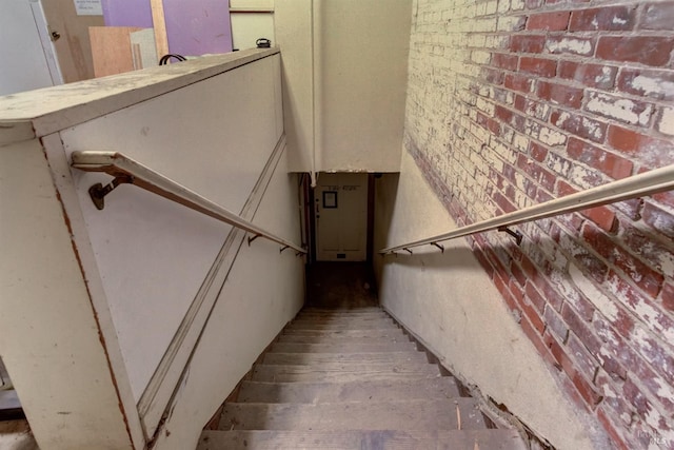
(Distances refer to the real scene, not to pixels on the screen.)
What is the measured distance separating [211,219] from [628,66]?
4.67ft

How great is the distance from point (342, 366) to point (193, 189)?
5.49 ft

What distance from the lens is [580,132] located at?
3.61 feet

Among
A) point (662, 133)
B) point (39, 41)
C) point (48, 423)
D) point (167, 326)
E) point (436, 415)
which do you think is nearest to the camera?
point (662, 133)

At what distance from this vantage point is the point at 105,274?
3.06ft

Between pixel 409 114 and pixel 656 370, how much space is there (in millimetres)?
3216

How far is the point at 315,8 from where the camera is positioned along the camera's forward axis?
365 centimetres

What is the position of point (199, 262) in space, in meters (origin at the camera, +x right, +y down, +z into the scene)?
(-0.52, 0.14, 1.55)

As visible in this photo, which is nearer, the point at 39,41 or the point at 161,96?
the point at 161,96

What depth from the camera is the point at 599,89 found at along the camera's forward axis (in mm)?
1020

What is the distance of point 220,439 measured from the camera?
1.60 metres

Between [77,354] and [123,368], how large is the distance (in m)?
0.11

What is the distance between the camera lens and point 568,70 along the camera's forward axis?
1.15 m

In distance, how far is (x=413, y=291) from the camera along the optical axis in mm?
3578

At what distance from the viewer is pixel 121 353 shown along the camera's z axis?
1014 mm

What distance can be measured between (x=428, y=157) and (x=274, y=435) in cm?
211

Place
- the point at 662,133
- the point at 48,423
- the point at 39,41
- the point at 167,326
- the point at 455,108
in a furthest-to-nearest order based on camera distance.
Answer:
the point at 39,41
the point at 455,108
the point at 167,326
the point at 48,423
the point at 662,133

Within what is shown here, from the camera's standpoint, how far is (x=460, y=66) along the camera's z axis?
2.16 meters

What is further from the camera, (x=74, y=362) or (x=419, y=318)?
(x=419, y=318)

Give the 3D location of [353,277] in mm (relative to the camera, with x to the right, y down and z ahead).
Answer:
(271, 873, 6754)

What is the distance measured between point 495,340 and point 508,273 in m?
0.33

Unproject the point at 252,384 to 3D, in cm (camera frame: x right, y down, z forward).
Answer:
(-46, 86, 220)
